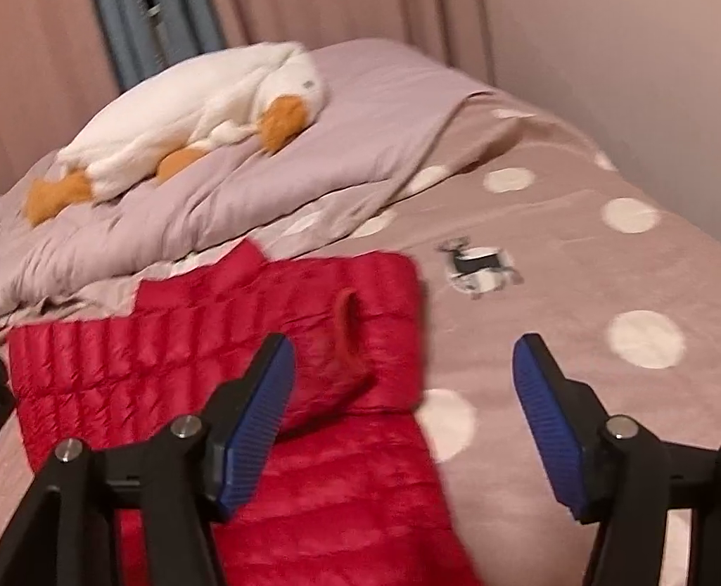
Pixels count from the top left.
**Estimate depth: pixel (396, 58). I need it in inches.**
Depth: 40.6 inches.

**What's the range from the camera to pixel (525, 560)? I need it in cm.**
22.8 centimeters or so.

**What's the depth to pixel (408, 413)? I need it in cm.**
Pixel (408, 413) sits about 32.6 centimeters away.

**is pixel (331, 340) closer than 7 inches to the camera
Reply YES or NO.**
NO

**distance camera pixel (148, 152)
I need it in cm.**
Around 72.2 centimeters.

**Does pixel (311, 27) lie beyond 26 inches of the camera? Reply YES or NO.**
YES

